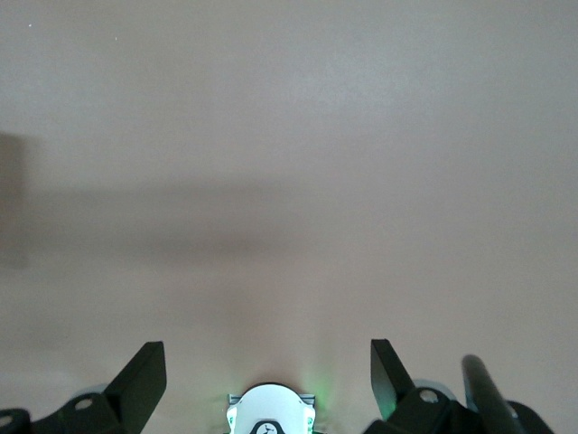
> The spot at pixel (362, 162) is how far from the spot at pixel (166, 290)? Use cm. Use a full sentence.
The real-world distance between the spot at pixel (166, 290) and the spot at pixel (362, 162) is approximately 45.1 cm.
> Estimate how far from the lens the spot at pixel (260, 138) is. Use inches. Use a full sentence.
The camera is separated from the spot at pixel (260, 138) by 24.2 in.
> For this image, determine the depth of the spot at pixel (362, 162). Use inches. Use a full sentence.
The distance between the lens and the spot at pixel (362, 162) is 24.5 in.
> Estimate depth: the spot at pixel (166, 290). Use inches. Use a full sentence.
The spot at pixel (166, 290) is at a depth of 27.2 in.
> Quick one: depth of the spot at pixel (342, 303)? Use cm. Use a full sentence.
The spot at pixel (342, 303) lies at roughly 69.3 cm from the camera.
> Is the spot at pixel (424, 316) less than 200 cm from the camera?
yep
